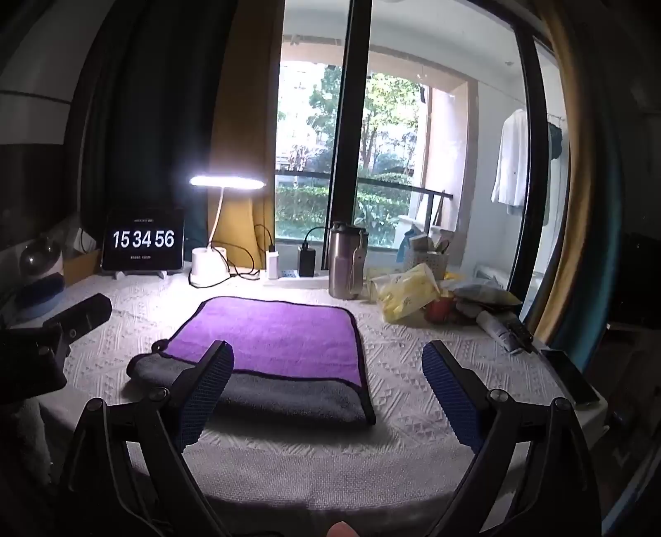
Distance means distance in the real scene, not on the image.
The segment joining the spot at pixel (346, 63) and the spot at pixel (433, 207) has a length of 81 inches.
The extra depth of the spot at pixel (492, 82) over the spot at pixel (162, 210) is 40 inches.
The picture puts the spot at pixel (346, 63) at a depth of 24 inches.
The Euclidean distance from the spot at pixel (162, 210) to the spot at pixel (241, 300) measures 15 inches.
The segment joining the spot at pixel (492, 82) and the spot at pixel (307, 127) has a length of 82 inches.
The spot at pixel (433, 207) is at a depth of 94 inches.
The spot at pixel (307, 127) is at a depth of 50 inches.
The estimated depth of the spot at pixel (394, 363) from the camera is 14 inches.
